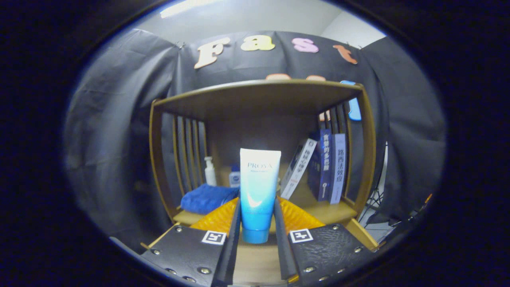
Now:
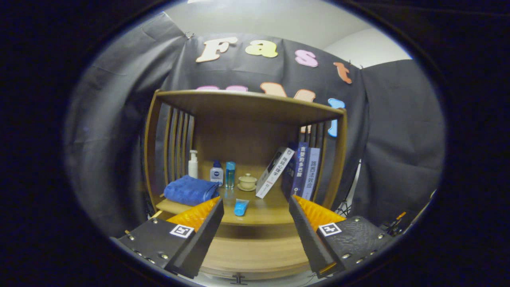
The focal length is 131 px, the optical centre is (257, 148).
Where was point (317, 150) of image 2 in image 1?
[342, 136]
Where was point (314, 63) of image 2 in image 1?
[315, 49]
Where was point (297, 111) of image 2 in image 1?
[310, 96]
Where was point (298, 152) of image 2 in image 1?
[321, 142]
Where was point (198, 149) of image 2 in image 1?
[214, 155]
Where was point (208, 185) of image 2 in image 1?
[226, 192]
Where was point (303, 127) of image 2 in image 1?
[321, 114]
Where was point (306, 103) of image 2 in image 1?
[319, 82]
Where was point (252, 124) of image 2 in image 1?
[267, 120]
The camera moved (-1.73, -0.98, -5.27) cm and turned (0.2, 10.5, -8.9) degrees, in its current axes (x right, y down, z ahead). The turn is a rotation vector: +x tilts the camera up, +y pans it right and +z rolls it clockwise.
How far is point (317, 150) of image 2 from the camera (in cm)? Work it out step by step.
In image 1: (342, 136)
Lens distortion: too large to triangulate
Depth ≈ 40.7 cm
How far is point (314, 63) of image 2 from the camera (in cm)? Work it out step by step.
In image 1: (315, 49)
Lens distortion: too large to triangulate
Depth ≈ 71.7 cm
